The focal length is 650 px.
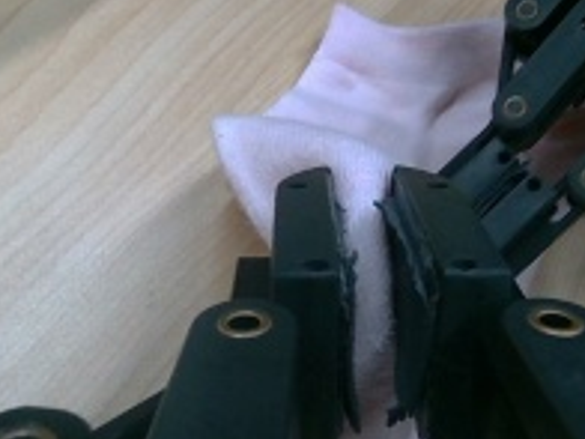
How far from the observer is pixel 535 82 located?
0.472ft

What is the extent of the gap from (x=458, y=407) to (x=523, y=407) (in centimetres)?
1.7

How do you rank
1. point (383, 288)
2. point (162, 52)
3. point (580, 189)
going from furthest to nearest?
point (162, 52) > point (580, 189) > point (383, 288)

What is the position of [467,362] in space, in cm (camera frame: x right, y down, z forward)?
(2.2, 1.8, 7.9)

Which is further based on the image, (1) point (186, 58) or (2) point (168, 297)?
(1) point (186, 58)

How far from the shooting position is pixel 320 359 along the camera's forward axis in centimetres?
8.0

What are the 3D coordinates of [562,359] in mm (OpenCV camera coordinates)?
(27, 14, 64)

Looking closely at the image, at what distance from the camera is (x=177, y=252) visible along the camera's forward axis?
158mm

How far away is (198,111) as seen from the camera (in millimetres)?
188

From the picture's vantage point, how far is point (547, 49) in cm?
14.4

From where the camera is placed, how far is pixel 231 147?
141 mm

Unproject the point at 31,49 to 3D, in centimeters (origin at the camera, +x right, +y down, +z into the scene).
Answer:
(-7.5, -4.9, 19.0)

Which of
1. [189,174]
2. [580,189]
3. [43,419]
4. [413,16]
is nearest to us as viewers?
[43,419]

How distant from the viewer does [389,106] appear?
189 mm

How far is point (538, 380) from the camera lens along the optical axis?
0.061m

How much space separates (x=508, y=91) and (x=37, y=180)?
115mm

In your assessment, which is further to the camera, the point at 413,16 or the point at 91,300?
the point at 413,16

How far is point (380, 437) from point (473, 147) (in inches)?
3.02

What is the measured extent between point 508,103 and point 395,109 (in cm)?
4.7

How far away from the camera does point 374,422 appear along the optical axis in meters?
0.098

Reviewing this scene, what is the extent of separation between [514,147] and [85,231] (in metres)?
0.103

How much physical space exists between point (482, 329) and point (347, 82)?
0.428 ft
